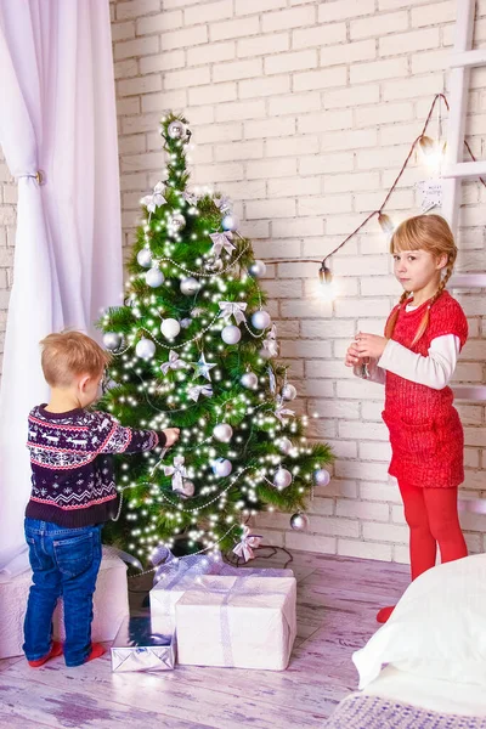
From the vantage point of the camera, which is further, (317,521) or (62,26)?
(317,521)

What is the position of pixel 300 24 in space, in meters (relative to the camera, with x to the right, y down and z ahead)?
(0.21, -1.23, 2.96)

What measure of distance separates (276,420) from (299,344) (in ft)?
2.24

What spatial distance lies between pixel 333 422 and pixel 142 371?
34.0 inches

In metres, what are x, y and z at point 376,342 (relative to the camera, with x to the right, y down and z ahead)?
(0.38, -0.06, 2.31)

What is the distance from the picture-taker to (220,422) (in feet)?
7.89

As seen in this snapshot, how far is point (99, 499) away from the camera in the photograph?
2.22 meters

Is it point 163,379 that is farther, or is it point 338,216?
point 338,216

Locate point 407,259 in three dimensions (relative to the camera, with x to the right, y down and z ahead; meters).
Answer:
(0.46, -0.30, 2.30)

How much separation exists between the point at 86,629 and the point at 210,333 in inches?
35.6

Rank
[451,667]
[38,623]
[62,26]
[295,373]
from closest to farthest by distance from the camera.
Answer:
[451,667] < [38,623] < [62,26] < [295,373]

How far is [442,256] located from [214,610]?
1.16 m

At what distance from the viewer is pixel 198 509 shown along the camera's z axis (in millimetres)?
2439

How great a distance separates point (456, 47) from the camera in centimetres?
255

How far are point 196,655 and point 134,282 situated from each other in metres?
1.09

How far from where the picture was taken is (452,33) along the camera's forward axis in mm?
2705

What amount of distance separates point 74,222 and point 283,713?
5.14 ft

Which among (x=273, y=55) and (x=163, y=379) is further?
(x=273, y=55)

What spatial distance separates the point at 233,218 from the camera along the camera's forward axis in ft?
8.00

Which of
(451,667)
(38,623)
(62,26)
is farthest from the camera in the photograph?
(62,26)

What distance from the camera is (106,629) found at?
236 centimetres

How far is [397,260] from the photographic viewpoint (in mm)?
2348

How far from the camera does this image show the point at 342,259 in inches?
117
